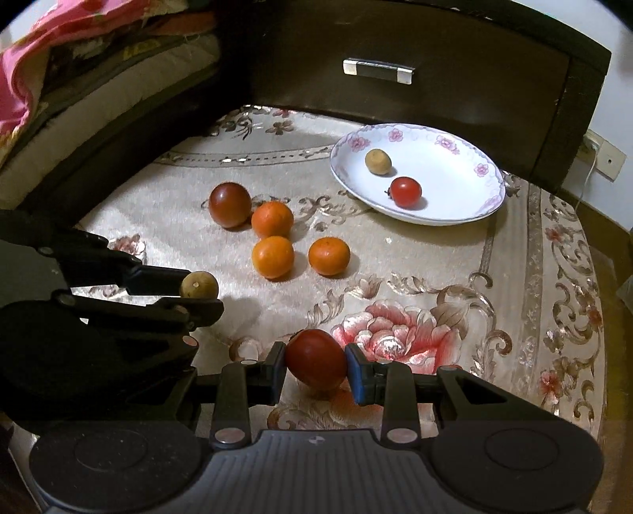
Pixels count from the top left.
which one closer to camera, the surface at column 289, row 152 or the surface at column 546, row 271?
the surface at column 546, row 271
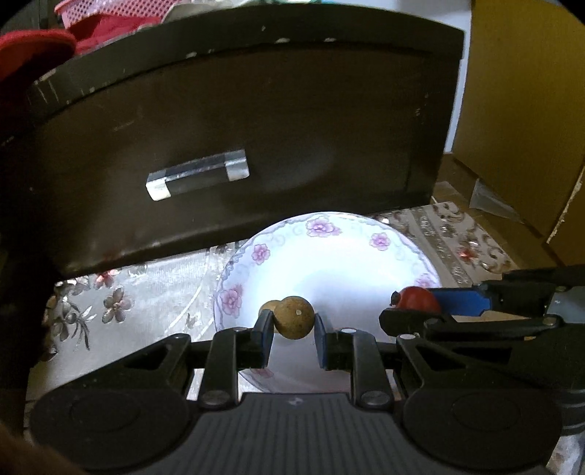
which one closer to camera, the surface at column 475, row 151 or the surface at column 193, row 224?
the surface at column 193, row 224
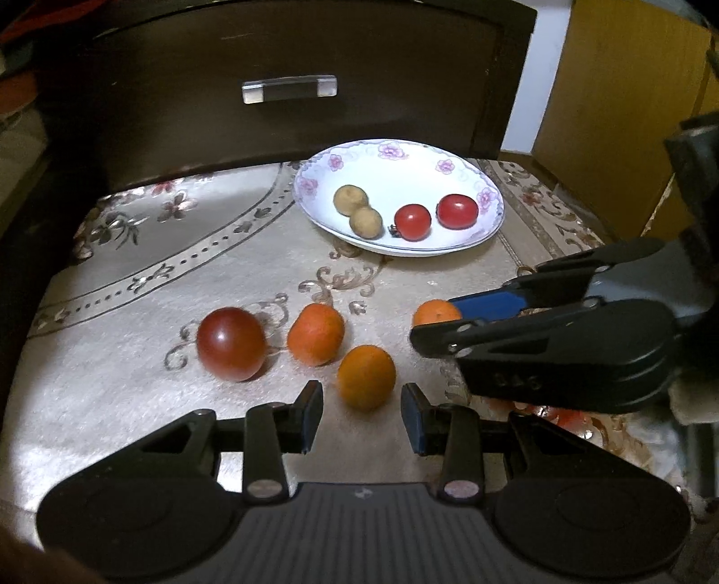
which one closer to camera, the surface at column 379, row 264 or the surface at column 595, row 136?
the surface at column 379, row 264
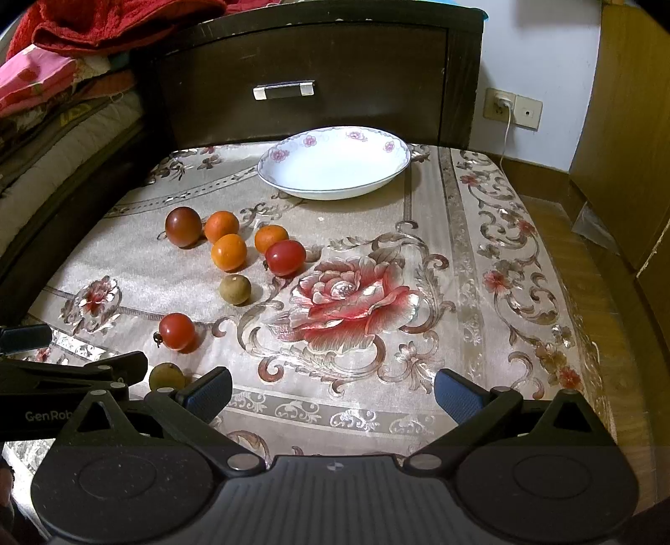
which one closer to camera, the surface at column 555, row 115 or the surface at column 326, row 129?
the surface at column 326, row 129
